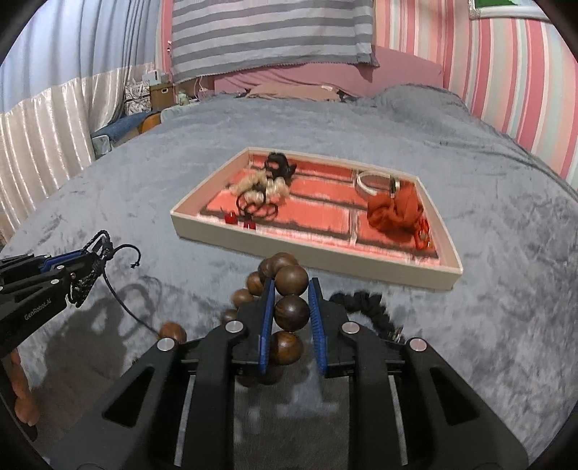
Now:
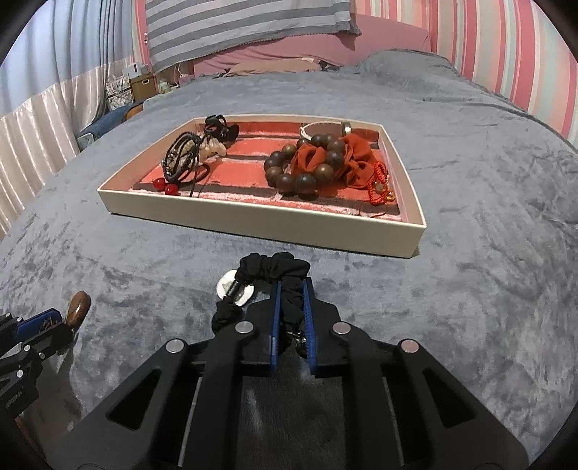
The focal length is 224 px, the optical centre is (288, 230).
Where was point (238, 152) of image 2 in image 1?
[301, 191]
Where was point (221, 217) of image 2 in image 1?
[324, 259]
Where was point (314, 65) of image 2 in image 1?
[333, 95]
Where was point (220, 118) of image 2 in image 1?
[281, 156]
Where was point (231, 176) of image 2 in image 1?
[306, 217]
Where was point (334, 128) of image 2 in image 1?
[384, 180]
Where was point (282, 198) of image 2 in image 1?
[356, 243]
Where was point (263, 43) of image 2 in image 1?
[285, 67]
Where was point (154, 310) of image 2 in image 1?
hidden
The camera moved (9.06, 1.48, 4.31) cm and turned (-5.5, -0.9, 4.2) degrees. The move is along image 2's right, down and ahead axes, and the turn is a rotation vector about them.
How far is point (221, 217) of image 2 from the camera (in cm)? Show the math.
Same point in image 1: (324, 259)
Lens distortion: small
Corrected for the turn = (324, 259) rotated by (5.5, 0.9, -4.2) degrees = (329, 235)
Parallax in x = 329 − 221 = 108 px
Pixels from centre = 329 − 288 = 41 px
Depth = (focal length × move right − pixels from centre × move ahead) / parallax = (224 × 9.06 − 41 × 4.31) / 108 = (2029.44 − 176.71) / 108 = 1852.73 / 108 = 17.2 cm
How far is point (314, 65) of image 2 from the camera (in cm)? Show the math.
Same point in image 1: (333, 95)
Lens distortion: too large to triangulate
Depth ≈ 124.8 cm
